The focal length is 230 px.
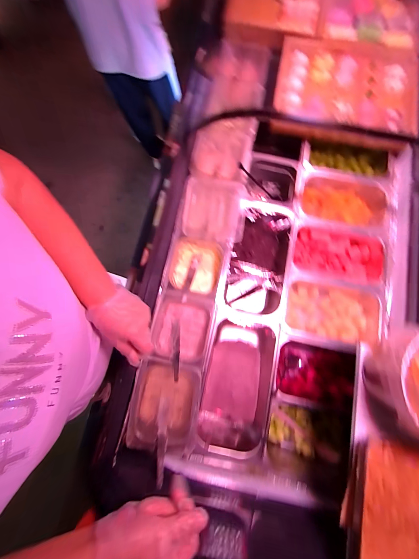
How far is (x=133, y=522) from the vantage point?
31.7 cm

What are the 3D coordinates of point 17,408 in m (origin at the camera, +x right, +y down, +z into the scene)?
(-0.198, 0.133, 0.236)

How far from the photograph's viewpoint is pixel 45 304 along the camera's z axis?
24.9 cm

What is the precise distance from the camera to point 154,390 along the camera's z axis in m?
0.619

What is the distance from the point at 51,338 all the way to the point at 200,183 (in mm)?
548

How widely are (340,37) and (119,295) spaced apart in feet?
3.447

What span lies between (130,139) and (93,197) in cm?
54.8

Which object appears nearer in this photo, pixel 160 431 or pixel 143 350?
pixel 143 350

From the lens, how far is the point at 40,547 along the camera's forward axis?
0.317 metres

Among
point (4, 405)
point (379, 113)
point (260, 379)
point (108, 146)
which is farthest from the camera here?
point (108, 146)

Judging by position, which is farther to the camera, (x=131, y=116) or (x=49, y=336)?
(x=131, y=116)

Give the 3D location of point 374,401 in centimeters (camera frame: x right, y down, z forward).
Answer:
(28.8, 21.2, 39.8)

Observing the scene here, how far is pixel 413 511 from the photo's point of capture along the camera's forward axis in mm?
356

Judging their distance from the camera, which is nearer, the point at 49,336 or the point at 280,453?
the point at 49,336

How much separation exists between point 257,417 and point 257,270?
37.2cm

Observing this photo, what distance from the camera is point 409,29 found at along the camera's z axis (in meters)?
0.715

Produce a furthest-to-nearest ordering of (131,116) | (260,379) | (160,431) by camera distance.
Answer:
(131,116) > (260,379) > (160,431)

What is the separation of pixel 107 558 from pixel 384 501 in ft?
1.301

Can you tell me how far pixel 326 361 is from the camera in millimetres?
629

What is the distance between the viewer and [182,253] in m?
0.697

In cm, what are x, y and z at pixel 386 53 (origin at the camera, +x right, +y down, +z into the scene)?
(55.7, -70.7, 71.6)

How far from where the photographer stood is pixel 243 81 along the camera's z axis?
0.761m

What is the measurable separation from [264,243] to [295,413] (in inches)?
18.97
